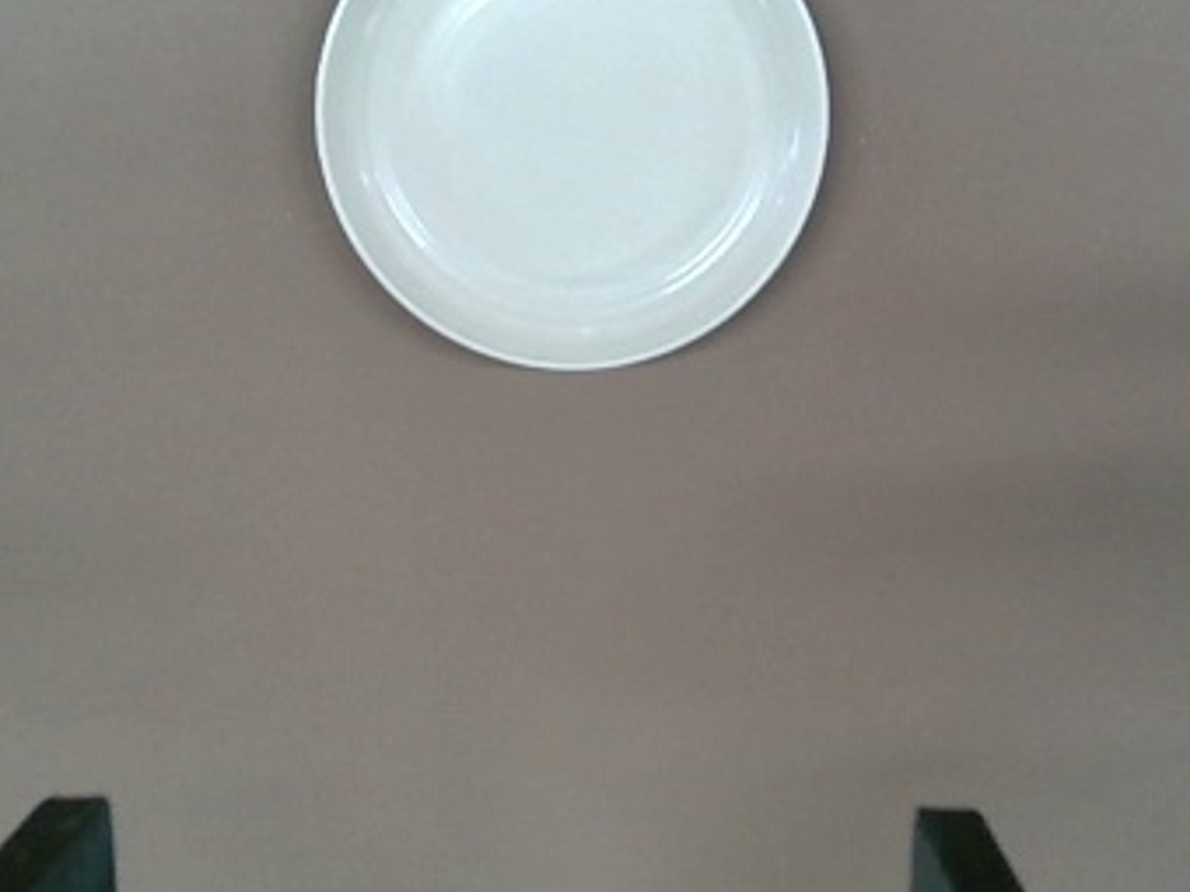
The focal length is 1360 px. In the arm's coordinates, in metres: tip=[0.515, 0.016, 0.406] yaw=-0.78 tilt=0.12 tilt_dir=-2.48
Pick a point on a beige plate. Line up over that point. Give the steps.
Beige plate: pixel (572, 113)
Going straight down, the gripper lands at: (592, 259)
Offset right in the picture ≈ -0.008 m
Offset up in the picture ≈ 0.059 m
Picture right, in the arm's axes = (cos(yaw), sin(yaw)) = (cos(-0.78), sin(-0.78)) = (0.711, -0.703)
Picture up, in the arm's axes = (-sin(yaw), cos(yaw)) = (0.703, 0.711)
Move = offset right · picture right + offset up · picture up = -0.008 · (0.711, -0.703) + 0.059 · (0.703, 0.711) = (0.036, 0.048) m
Target = tip + move = (0.515, 0.016) + (0.036, 0.048) = (0.551, 0.064) m
Length of the move = √(0.036² + 0.048²) = 0.060 m
Lined up to begin with (within 0.02 m)? 0.060 ≥ 0.02, so no
